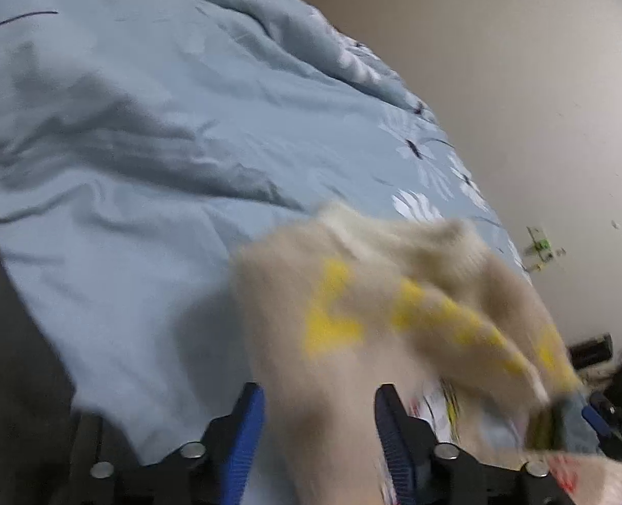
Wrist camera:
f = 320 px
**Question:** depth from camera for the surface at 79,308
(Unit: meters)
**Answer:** 0.171 m

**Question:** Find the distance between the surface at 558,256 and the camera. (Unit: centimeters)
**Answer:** 138.7 cm

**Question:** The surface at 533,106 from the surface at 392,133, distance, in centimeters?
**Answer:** 136.2 cm

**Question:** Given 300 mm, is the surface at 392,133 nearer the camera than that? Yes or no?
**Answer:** No

